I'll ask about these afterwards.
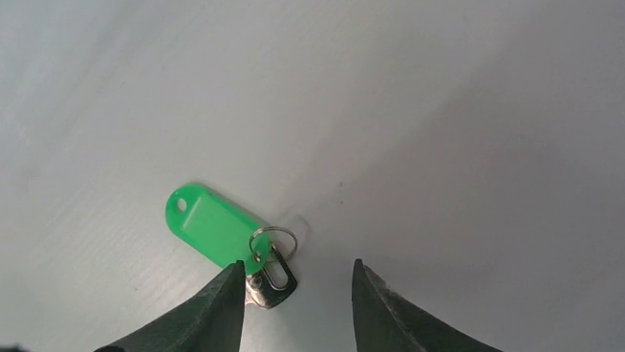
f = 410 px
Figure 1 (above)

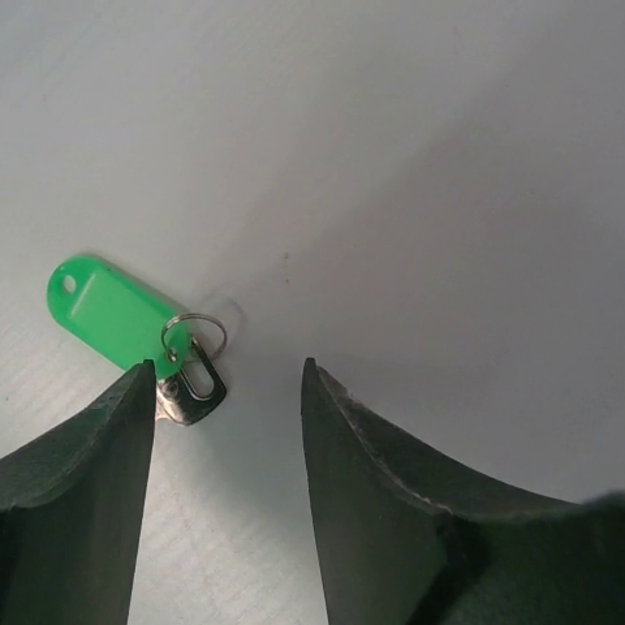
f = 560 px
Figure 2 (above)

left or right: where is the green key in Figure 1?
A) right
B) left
B
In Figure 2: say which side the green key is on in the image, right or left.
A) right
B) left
B
